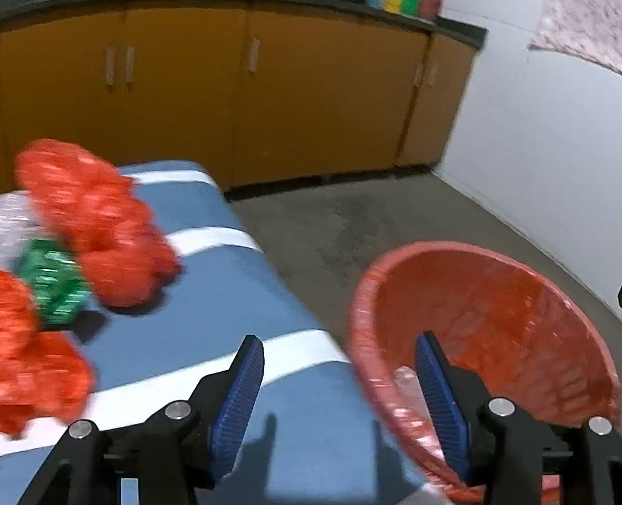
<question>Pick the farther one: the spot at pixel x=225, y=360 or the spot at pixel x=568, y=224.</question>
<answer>The more distant is the spot at pixel x=568, y=224.</answer>
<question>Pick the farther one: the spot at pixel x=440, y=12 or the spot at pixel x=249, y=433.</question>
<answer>The more distant is the spot at pixel x=440, y=12.</answer>
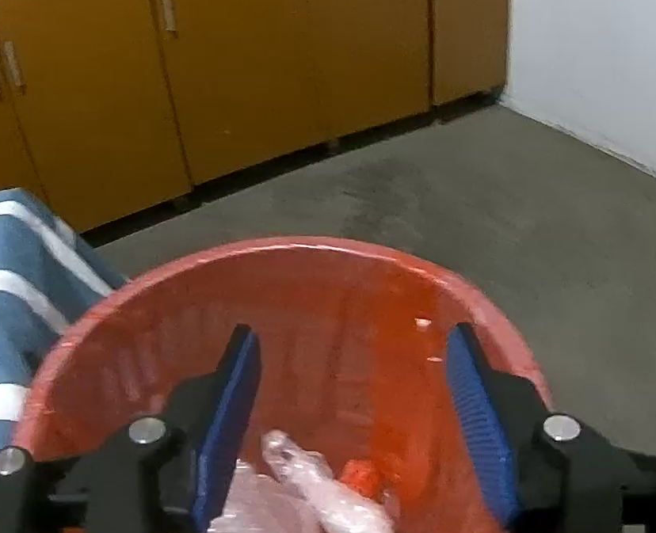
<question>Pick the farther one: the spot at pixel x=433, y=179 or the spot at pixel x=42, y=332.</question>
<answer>The more distant is the spot at pixel x=433, y=179.</answer>
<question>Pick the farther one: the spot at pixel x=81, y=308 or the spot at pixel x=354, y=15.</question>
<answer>The more distant is the spot at pixel x=354, y=15.</answer>
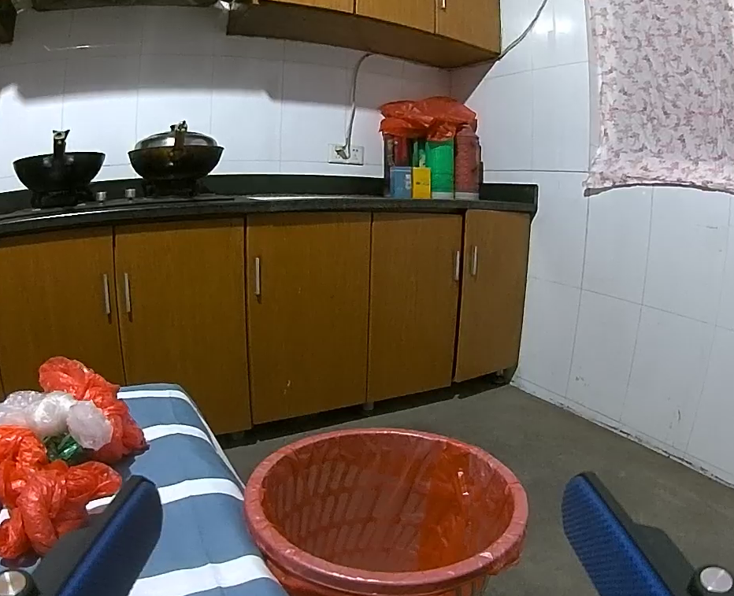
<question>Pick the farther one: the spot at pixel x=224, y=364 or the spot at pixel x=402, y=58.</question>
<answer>The more distant is the spot at pixel x=402, y=58.</answer>
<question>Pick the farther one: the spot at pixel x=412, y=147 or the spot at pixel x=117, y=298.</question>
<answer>The more distant is the spot at pixel x=412, y=147.</answer>
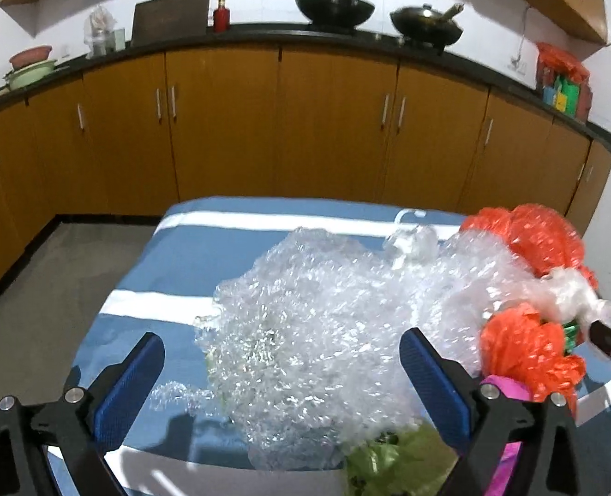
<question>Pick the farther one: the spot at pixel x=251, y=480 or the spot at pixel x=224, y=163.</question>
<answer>The more distant is the spot at pixel x=224, y=163.</answer>
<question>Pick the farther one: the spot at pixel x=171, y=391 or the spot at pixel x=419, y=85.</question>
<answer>The more distant is the spot at pixel x=419, y=85.</answer>
